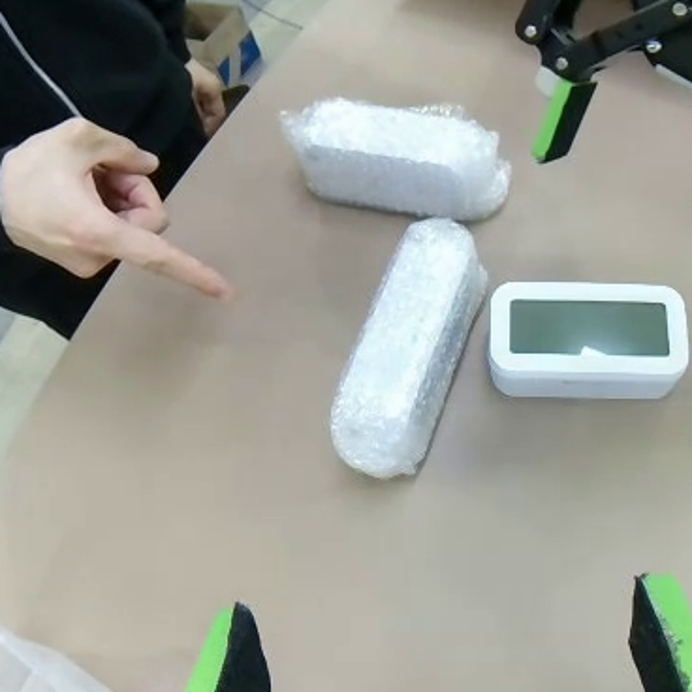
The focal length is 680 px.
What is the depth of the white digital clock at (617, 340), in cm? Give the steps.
True size ≈ 13.6 cm
Endpoints: (489, 340), (687, 340)
Size in the image = 687 − 489 = 198 px
Distance from the camera = focal length × true size / size in the image = 680 × 13.6 / 198 = 46.7 cm
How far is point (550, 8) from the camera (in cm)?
22.8
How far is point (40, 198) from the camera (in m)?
0.362
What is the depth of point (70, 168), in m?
0.369
